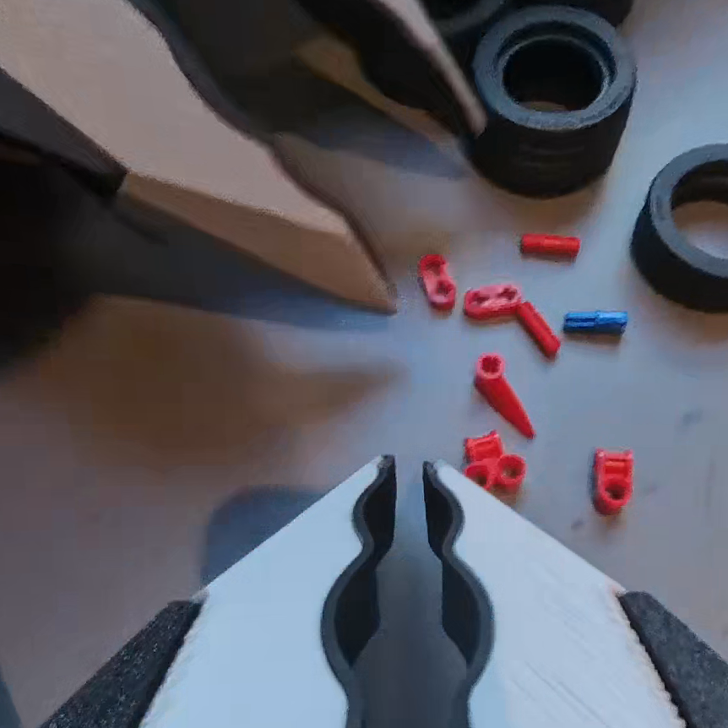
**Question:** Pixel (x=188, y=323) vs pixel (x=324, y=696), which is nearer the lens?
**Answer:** pixel (x=324, y=696)

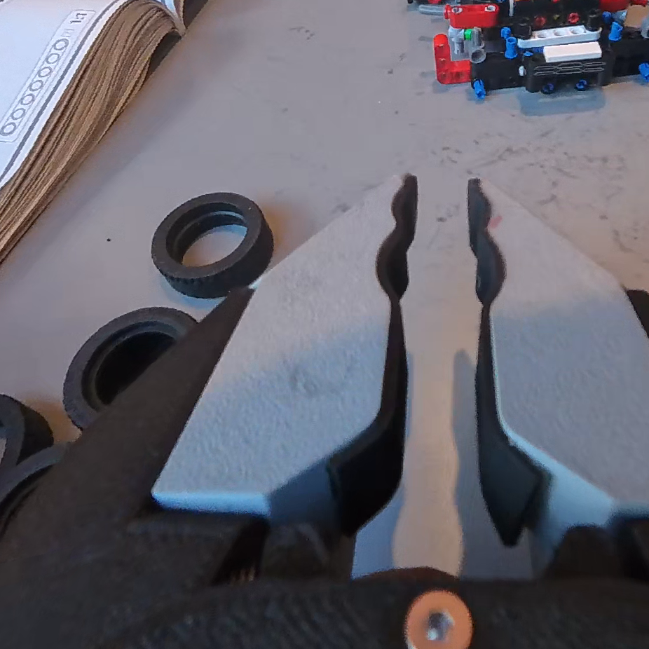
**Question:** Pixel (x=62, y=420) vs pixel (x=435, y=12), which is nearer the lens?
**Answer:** pixel (x=62, y=420)

